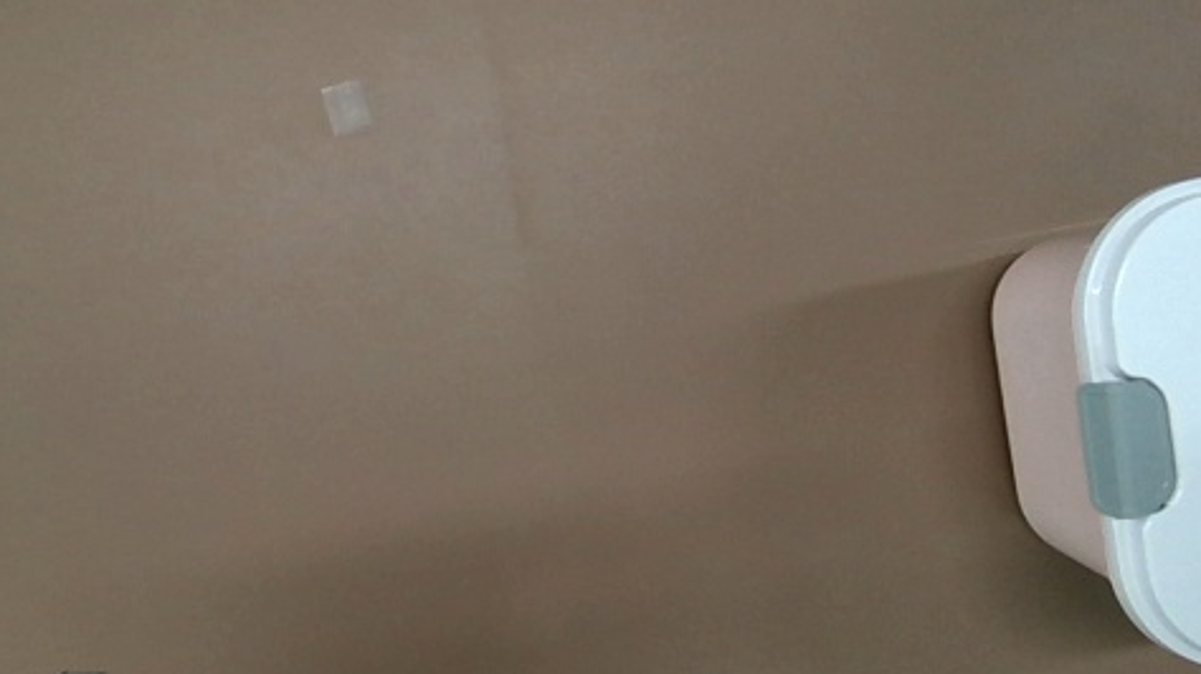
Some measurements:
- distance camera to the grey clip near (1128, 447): 0.452 meters
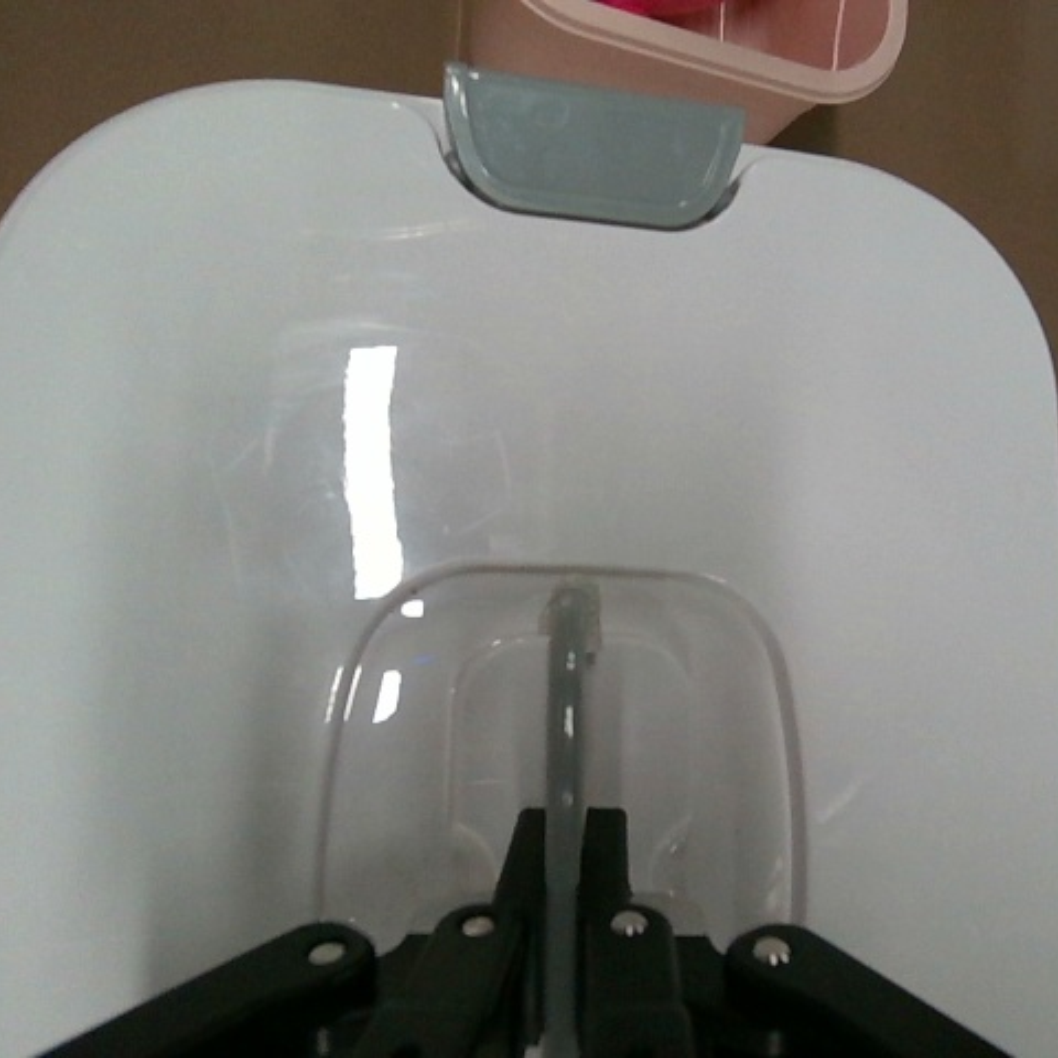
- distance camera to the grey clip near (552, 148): 0.180 meters
